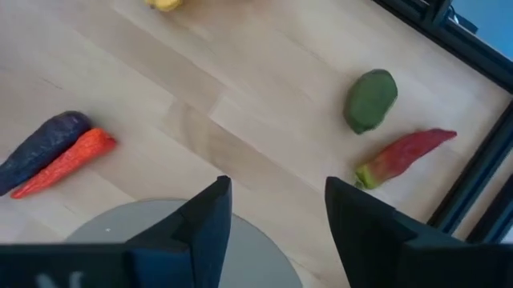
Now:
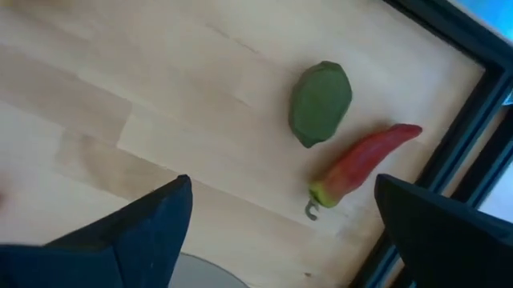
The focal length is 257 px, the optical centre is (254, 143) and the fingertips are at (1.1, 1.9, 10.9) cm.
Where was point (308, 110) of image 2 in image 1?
[361, 102]
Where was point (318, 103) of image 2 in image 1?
[369, 97]
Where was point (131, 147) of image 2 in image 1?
[219, 119]
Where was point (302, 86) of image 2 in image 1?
[357, 84]
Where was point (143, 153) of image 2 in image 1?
[226, 125]
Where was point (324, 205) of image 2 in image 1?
[367, 186]
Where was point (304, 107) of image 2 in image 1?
[358, 99]
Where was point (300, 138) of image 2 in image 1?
[352, 125]
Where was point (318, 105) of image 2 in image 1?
[369, 98]
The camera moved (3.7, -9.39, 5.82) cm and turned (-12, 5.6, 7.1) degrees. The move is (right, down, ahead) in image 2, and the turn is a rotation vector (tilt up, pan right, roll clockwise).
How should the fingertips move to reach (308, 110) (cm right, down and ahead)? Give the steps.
Match in image 1: (361, 102)
Lens distortion: small
Corrected for the turn = (361, 102) rotated by (12, -5.6, -7.1) degrees = (329, 35)
Disparity in y = 35 - 110 = -75 px
Pixels from centre = 35 - 143 = -108 px
Depth = (focal length * move down - pixels from centre * move ahead) / disparity = (257 * (-9.39) - (-108) * 5.82) / (-75) = (-2413.23 - (-628.56)) / (-75) = -1784.67 / (-75) = 23.8 cm
Right of the camera = (x - centre x) * depth / focal length = (308 - 254) * 23.8 / 257 = 5.0 cm
Down from the camera = (y - centre y) * depth / focal length = (110 - 143) * 23.8 / 257 = -3.1 cm
From the fingertips = (right, down, depth) - fingertips = (5.0, -3.1, 23.8) - (1.1, 1.9, 10.9) = (3.9, -5.0, 12.9) cm
Is that point where the fingertips would close? no
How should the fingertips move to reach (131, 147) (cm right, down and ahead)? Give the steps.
Match in image 1: (219, 119)
Lens distortion: small
Corrected for the turn = (219, 119) rotated by (12, -5.6, -7.1) degrees = (185, 68)
Disparity in y = 68 - 147 = -79 px
Pixels from centre = 68 - 143 = -75 px
Depth = (focal length * move down - pixels from centre * move ahead) / disparity = (257 * (-9.39) - (-75) * 5.82) / (-79) = (-2413.23 - (-436.5)) / (-79) = -1976.73 / (-79) = 25.0 cm
Right of the camera = (x - centre x) * depth / focal length = (131 - 254) * 25.0 / 257 = -12.0 cm
Down from the camera = (y - centre y) * depth / focal length = (147 - 143) * 25.0 / 257 = 0.4 cm
From the fingertips = (right, down, depth) - fingertips = (-12.0, 0.4, 25.0) - (1.1, 1.9, 10.9) = (-13.1, -1.5, 14.1) cm
Is that point where the fingertips would close? no
